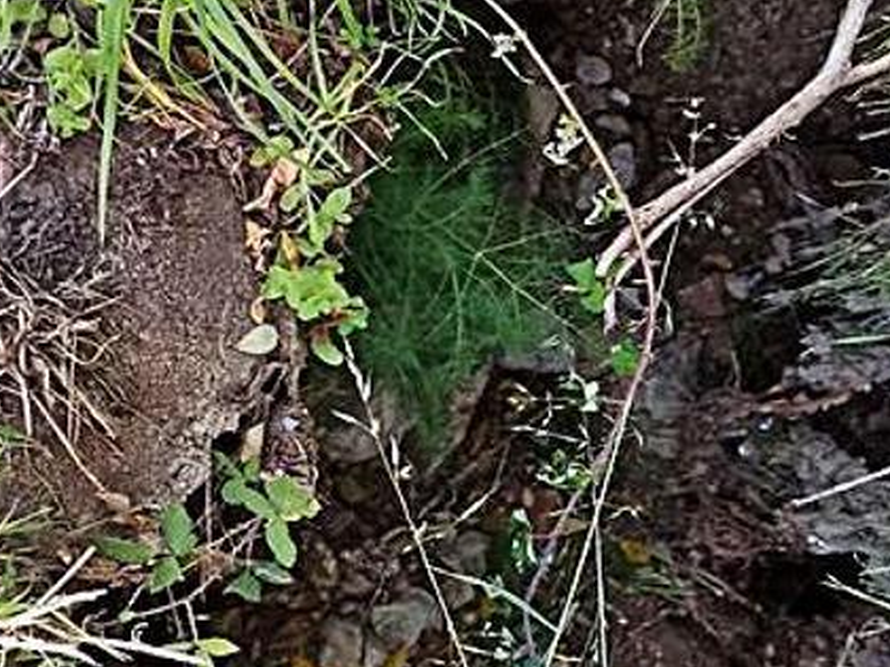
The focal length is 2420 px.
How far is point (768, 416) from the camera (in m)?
2.146
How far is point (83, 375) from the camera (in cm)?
176.9
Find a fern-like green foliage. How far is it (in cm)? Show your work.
Location: (454, 257)
Opposite edges: (437, 443), (471, 83)
Size in the image = √((471 - 437)² + (443 - 83)²) = 362 px
Physical size ≈ 30.3 cm
Distance from the camera = focal length × physical size / size in the image = 2420 × 30.3 / 362 = 202.6 cm
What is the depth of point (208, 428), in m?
1.806
